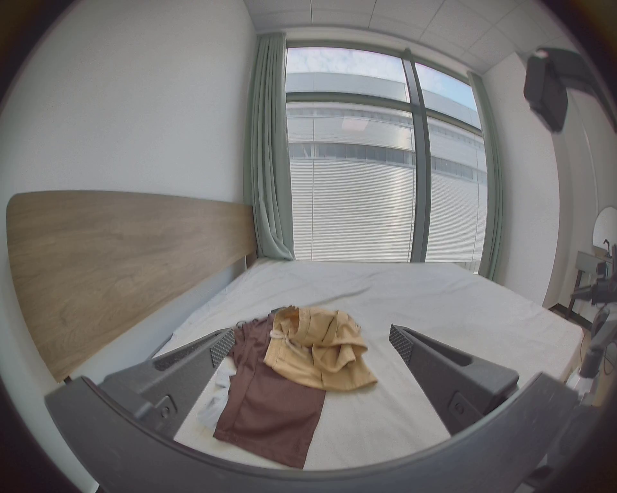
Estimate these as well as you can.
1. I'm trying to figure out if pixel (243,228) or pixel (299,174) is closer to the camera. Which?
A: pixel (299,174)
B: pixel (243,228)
B
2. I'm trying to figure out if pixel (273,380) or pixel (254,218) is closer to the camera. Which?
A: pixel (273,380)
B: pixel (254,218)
A
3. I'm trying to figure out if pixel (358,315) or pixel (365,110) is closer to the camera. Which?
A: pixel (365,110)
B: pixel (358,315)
B
